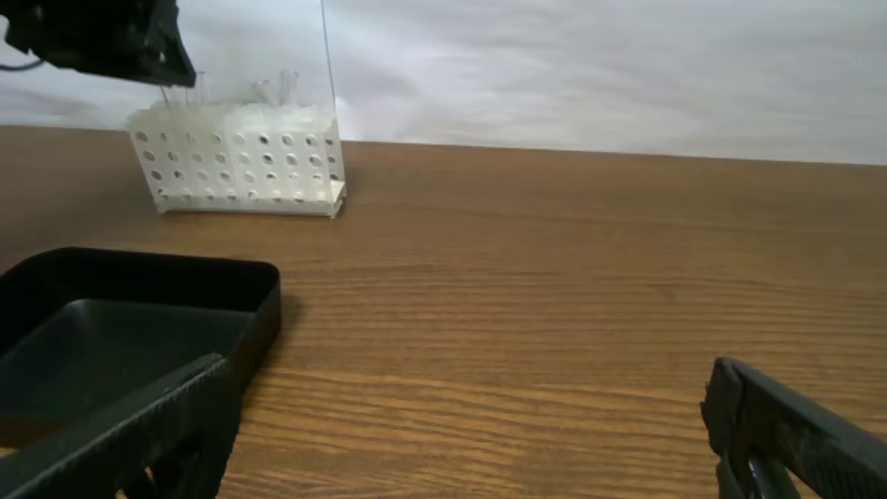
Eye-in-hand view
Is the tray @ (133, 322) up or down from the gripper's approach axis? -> down
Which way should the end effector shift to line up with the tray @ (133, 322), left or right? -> left
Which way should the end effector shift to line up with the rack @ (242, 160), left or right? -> left
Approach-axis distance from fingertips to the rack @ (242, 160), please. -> 352 mm
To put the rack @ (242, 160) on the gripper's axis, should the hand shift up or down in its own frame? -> down
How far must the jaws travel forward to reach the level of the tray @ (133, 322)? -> 195 mm
